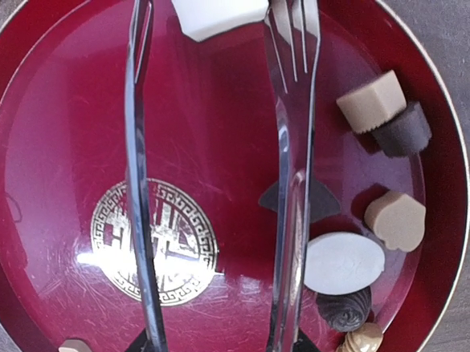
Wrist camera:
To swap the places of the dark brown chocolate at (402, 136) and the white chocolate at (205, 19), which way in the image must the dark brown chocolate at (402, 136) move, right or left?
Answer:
Left.
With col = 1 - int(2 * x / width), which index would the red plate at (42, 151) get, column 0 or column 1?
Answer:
Column 1.
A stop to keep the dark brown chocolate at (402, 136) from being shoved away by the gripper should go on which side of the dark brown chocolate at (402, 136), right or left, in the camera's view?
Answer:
Right.
